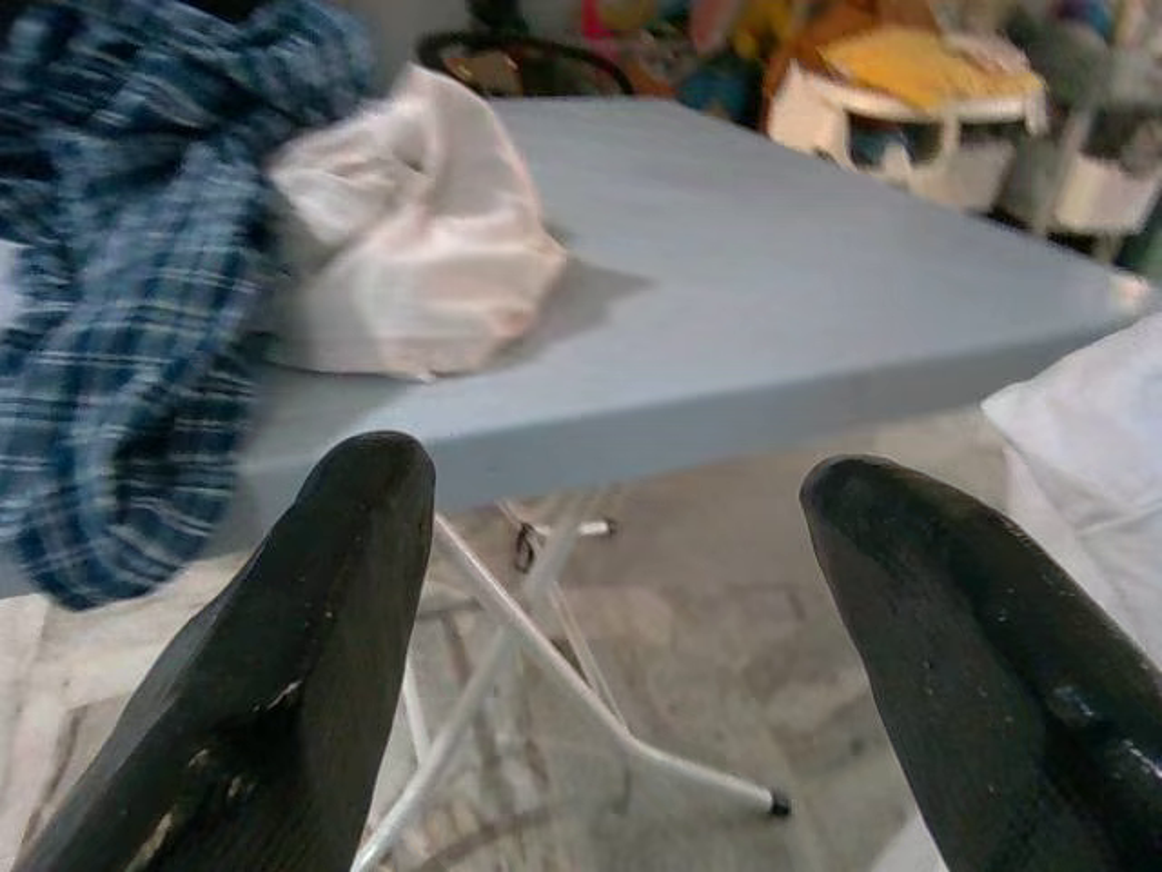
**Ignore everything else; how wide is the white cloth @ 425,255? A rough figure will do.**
about 5 inches

